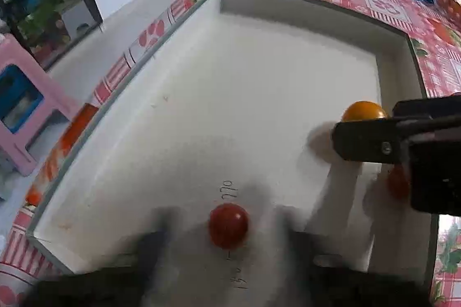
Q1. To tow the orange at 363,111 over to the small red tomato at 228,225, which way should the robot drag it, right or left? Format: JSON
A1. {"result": "left"}

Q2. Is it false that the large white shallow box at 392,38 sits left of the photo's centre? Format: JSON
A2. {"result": "yes"}

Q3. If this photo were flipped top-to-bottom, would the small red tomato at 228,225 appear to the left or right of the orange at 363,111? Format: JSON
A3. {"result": "left"}

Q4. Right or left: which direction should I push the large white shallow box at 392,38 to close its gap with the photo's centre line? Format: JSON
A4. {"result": "left"}

